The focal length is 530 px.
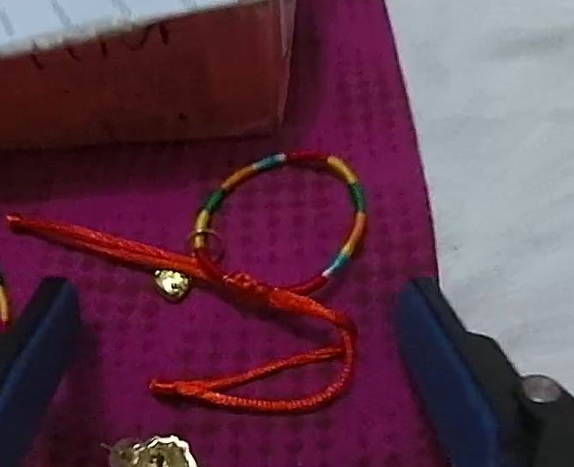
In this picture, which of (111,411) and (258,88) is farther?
(258,88)

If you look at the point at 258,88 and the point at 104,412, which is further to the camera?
the point at 258,88

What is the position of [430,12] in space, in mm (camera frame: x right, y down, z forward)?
(52, -75, 166)

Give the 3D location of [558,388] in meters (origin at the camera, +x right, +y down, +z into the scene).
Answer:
(0.045, 0.027, 0.077)

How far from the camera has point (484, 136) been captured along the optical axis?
5.55 inches

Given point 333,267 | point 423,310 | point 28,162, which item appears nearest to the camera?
point 423,310

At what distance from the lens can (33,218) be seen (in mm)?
135

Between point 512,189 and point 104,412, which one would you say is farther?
point 512,189

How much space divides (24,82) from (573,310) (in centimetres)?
15.2

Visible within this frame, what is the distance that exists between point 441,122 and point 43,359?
120 millimetres

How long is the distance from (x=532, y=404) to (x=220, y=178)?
0.326ft

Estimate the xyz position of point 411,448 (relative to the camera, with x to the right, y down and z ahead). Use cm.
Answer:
(2.8, 4.8, 10.6)

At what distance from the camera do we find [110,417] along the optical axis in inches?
4.39

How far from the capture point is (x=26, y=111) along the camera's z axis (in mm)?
132

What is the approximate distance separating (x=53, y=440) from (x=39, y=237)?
57 millimetres

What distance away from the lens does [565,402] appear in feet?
0.243

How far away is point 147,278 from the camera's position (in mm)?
129

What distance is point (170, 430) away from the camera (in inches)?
4.34

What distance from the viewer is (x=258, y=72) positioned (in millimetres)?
133

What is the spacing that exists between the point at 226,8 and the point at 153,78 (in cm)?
2.8

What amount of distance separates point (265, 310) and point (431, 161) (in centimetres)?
6.0

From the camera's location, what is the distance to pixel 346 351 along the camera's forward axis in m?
0.116

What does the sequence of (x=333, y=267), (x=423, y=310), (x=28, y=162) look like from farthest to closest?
(x=28, y=162)
(x=333, y=267)
(x=423, y=310)
